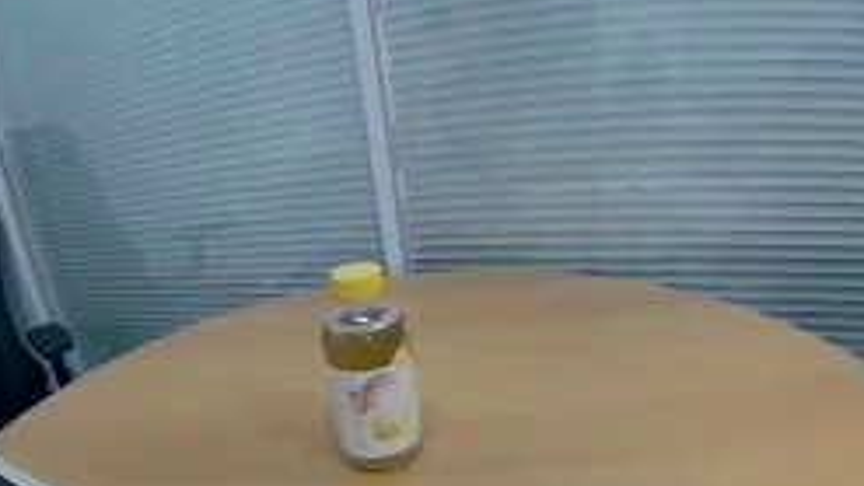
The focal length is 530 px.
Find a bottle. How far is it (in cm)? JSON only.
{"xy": [362, 337], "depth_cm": 39.5}
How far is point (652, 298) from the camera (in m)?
0.67
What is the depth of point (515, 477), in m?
0.41
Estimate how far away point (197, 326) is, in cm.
80.3
